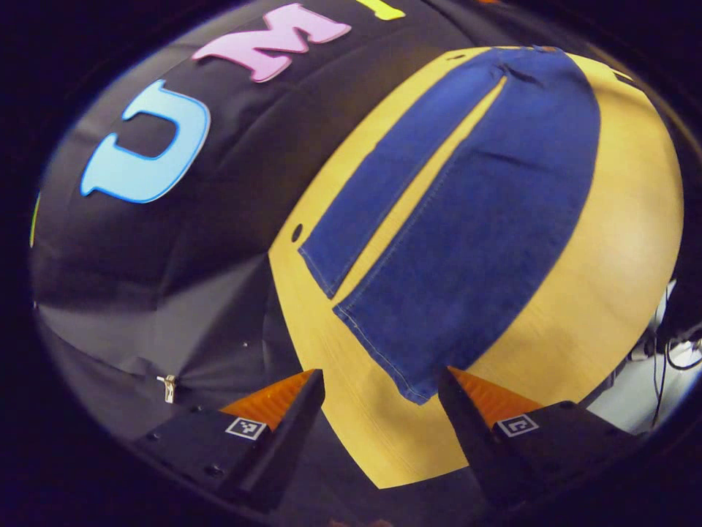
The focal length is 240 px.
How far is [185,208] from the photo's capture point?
480 millimetres

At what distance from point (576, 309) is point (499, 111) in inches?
11.99

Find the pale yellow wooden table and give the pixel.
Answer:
(613, 263)

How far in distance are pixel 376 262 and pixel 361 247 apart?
4.7 centimetres

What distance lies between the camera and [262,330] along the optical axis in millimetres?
591

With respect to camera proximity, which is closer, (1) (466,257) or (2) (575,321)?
(2) (575,321)

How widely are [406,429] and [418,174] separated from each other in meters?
0.355

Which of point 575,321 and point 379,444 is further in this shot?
point 379,444

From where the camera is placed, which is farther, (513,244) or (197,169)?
(197,169)

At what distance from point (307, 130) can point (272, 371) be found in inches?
28.43

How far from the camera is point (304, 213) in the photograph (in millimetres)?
572

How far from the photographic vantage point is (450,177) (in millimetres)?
245

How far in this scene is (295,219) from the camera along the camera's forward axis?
1.985ft

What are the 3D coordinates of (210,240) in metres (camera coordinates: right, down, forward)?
(-0.387, -0.072, 0.560)

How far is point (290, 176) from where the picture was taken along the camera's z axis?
597 mm

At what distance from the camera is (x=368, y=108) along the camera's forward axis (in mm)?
565

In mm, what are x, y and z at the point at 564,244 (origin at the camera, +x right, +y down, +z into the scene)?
(169, -18, 128)

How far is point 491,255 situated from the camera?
0.587ft
